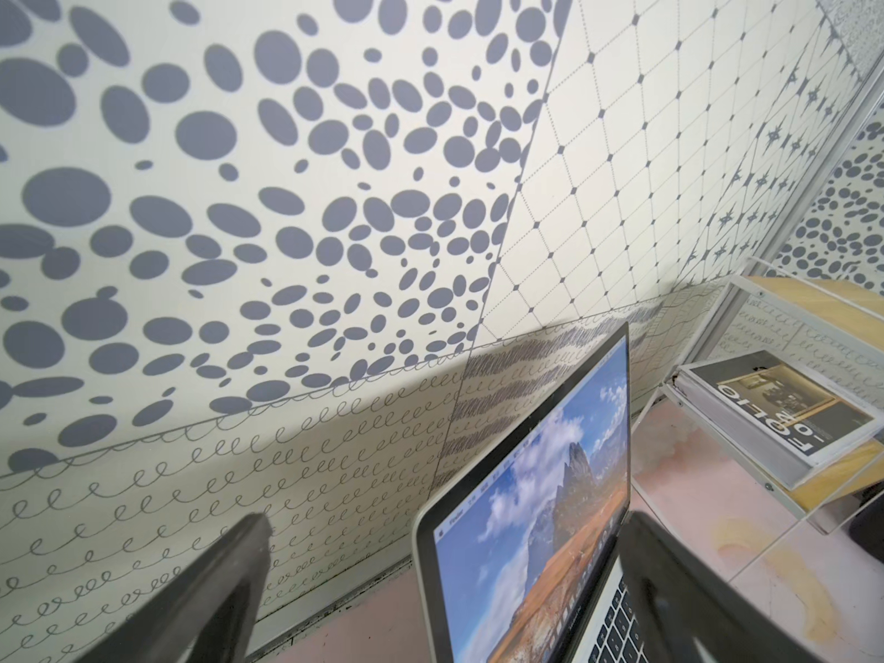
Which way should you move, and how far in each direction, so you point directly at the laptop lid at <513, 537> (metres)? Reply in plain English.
In the wrist camera view, aligning the jaws with the laptop lid at <513, 537> takes a move of 0.040 m right and 0.114 m down.

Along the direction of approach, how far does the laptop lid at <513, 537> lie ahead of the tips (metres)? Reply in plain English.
Ignoring sideways offset, the laptop lid at <513, 537> is ahead of the fingertips along the approach axis by 0.078 m.

